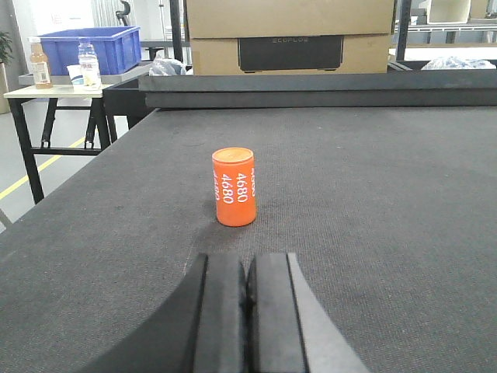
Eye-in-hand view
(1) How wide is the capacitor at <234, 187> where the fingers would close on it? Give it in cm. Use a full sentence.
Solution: Edge to edge, the capacitor at <234, 187> spans 4.3 cm.
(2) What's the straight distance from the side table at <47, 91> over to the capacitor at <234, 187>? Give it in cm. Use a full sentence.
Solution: A string stretched from the side table at <47, 91> to the capacitor at <234, 187> would measure 129.7 cm.
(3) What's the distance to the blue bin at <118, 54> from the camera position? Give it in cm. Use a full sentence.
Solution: Measured from the camera, the blue bin at <118, 54> is 153.7 cm away.
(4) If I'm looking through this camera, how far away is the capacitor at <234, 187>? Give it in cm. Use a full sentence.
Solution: The camera is separated from the capacitor at <234, 187> by 41.1 cm.
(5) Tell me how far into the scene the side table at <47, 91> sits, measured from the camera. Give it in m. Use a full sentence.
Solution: The distance between the lens and the side table at <47, 91> is 1.445 m.
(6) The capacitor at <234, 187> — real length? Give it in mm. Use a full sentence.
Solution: In real life, the capacitor at <234, 187> is about 88 mm long.
